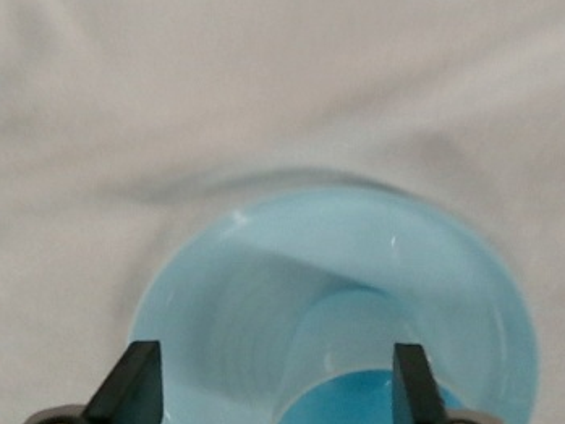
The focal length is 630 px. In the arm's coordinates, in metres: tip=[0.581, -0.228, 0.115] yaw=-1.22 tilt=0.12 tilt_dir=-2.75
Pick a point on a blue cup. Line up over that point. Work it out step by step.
Blue cup: at (279, 313)
Spot straight below the gripper: (289, 252)
Gap right in the image ≈ -0.005 m
Gap up in the image ≈ -0.029 m
Image right, in the arm's axes = (cos(yaw), sin(yaw)) = (cos(-1.22), sin(-1.22)) = (0.344, -0.939)
Image up, in the arm's axes = (-sin(yaw), cos(yaw)) = (0.939, 0.344)
Move = gap right × image right + gap up × image up = -0.005 × (0.344, -0.939) + (-0.029) × (0.939, 0.344) = (-0.029, -0.005) m
New position = tip + move = (0.581, -0.228) + (-0.029, -0.005) = (0.552, -0.233) m
Distance to move = √((-0.029)² + (-0.005)²) = 0.029 m
Lined up to begin with (within 0.02 m)? 0.029 ≥ 0.02, so no
